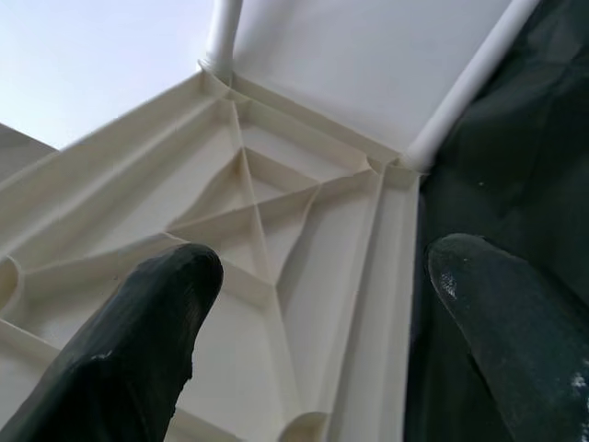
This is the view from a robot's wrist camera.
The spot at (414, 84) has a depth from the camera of 51.8cm.
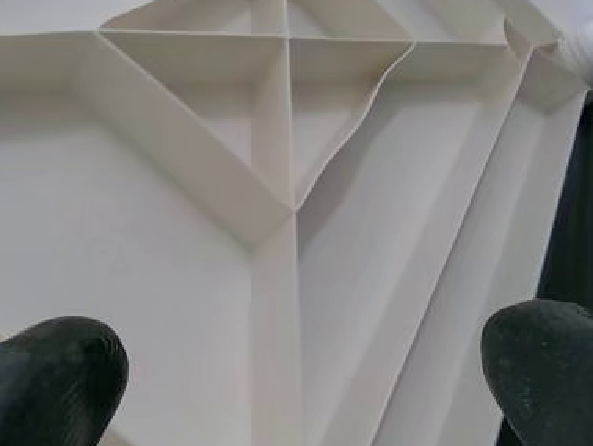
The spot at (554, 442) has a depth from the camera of 8.2cm.
